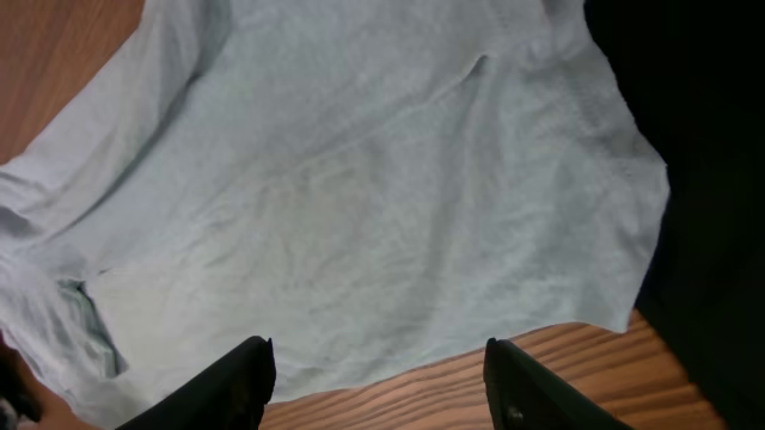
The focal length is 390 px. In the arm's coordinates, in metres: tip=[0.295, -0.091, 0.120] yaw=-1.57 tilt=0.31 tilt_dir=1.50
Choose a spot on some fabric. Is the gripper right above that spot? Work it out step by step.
Fabric: pixel (349, 178)
Going straight down, the gripper lands at: (453, 187)
Error right in the image: about -0.061 m
Error up in the image: about -0.002 m
Image right, in the arm's axes = (cos(yaw), sin(yaw)) = (cos(-1.57), sin(-1.57)) = (0.001, -1.000)
Image up, in the arm's axes = (-sin(yaw), cos(yaw)) = (1.000, 0.001)
Move = error right * image right + error up * image up = -0.061 * (0.001, -1.000) + (-0.002) * (1.000, 0.001) = (-0.002, 0.061) m
Target = tip + move = (0.295, -0.091) + (-0.002, 0.061) = (0.293, -0.030) m
Length of the move = sqrt((-0.002)^2 + 0.061^2) = 0.061 m
Lined up (within 0.02 m)? 0.061 >= 0.02, so no
